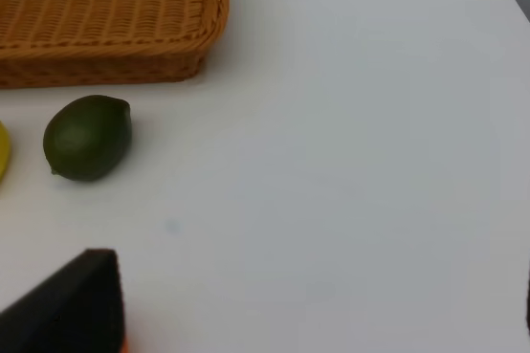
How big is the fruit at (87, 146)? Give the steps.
True size ≈ 6.8 cm
Edge pixels: (87, 97), (87, 180)
Size in pixels = 180 - 97 = 83 px
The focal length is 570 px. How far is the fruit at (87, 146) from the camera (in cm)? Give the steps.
Distance = focal length * true size / size in pixels = 570 * 6.8 / 83 = 46.7 cm
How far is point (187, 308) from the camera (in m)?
0.393
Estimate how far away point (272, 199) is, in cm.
45.3
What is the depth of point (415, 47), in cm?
57.7
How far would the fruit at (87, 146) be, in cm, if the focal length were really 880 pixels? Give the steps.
Distance = focal length * true size / size in pixels = 880 * 6.8 / 83 = 72.1 cm
